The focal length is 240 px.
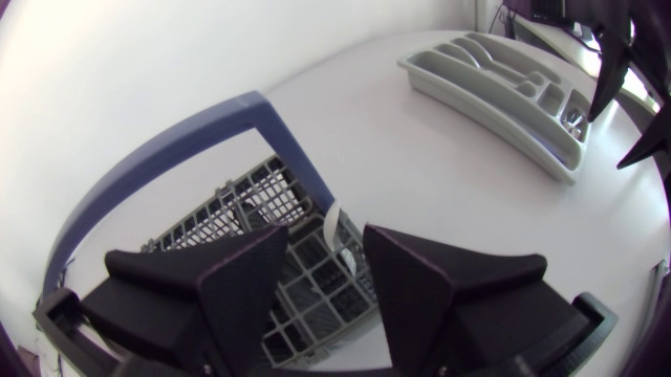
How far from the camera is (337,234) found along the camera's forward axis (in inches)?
5.35

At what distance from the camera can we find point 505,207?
0.221 m

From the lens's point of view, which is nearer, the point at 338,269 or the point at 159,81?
the point at 338,269

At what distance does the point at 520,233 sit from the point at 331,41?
61.3cm

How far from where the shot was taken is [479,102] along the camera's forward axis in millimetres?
275

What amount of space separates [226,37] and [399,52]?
0.416 m

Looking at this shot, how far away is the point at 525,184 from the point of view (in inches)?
8.96

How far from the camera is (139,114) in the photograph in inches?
15.62

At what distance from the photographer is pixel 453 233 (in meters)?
0.227

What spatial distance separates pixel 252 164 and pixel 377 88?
277 millimetres

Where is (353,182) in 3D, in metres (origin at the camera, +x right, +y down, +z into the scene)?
(0.037, 0.016, 0.308)

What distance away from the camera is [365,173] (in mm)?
313

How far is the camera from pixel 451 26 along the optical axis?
2.714ft

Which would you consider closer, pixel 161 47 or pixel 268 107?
pixel 268 107

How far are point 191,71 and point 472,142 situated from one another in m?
0.550

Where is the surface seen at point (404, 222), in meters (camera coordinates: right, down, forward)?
(0.088, 0.058, 0.252)

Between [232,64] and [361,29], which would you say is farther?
[361,29]

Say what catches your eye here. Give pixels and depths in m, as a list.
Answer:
- white utensil (332, 222): 0.124 m
